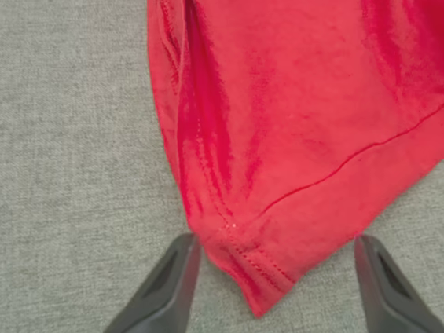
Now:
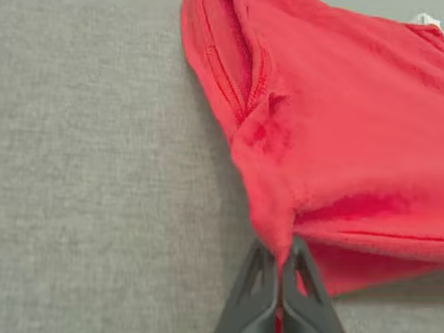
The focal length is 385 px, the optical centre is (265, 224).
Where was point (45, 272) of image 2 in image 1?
[114, 81]
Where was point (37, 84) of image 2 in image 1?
out of view
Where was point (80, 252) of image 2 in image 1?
[134, 69]
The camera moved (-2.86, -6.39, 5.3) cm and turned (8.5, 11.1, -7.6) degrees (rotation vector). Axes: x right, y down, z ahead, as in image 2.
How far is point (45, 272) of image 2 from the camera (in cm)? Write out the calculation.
Match in image 1: (114, 81)
Lens distortion: small
With the camera's turn undone = (114, 81) rotated by (-8.5, -11.1, 7.6) degrees = (48, 109)
Disparity in y = 109 - 272 = -163 px
Pixels from centre = 109 - 224 = -115 px
Depth = (focal length × move down - pixels from centre × move ahead) / disparity = (385 × (-6.39) - (-115) × 5.3) / (-163) = (-2460.15 - (-609.5)) / (-163) = -1850.65 / (-163) = 11.4 cm
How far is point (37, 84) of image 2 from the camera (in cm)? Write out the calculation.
Match in image 1: out of view, so can't triangulate
Depth ≈ 15.2 cm
